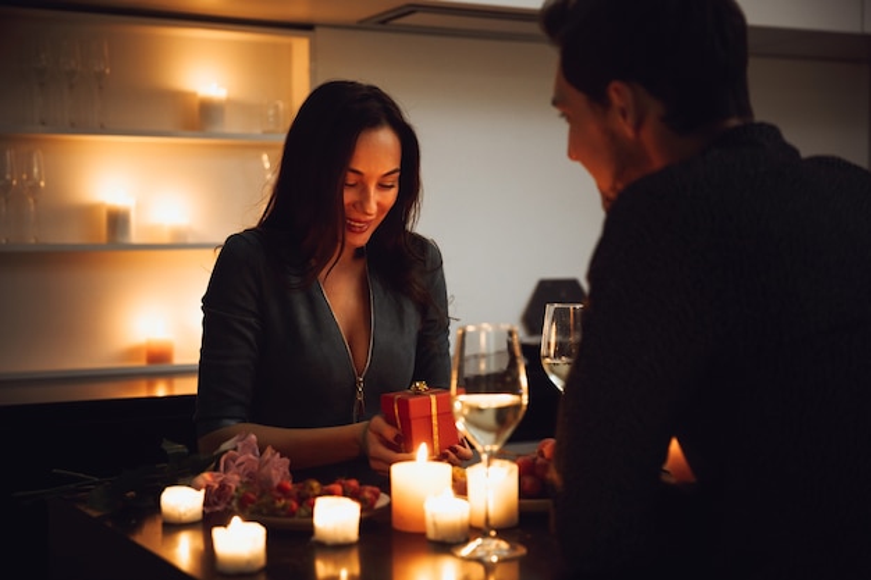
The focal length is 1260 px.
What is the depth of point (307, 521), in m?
1.45
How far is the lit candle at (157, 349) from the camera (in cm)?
385.5
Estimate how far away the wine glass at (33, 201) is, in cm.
368.8
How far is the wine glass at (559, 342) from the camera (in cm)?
172.2
